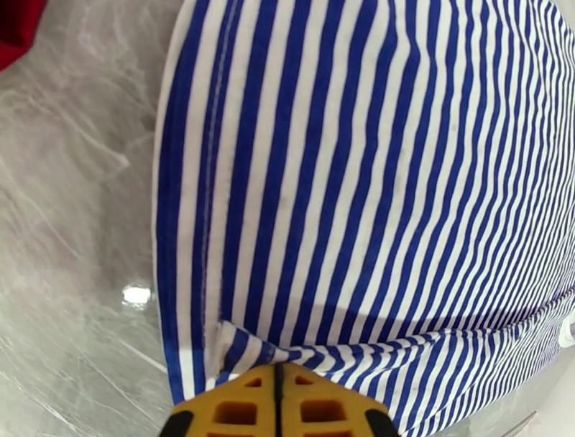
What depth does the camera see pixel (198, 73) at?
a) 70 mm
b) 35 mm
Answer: a
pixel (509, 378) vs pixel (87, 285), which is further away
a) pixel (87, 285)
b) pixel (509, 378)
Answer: b
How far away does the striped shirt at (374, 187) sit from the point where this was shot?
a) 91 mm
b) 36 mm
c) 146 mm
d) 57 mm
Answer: a
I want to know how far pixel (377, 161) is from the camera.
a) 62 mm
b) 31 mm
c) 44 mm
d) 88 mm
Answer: d
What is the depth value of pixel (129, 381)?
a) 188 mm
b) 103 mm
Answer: b
